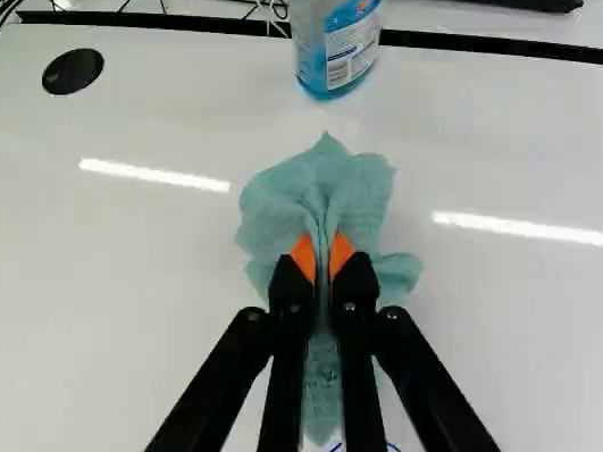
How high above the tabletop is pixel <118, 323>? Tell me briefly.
It's 0.0 centimeters up.

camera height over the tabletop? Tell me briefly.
The camera is at 27.9 centimeters.

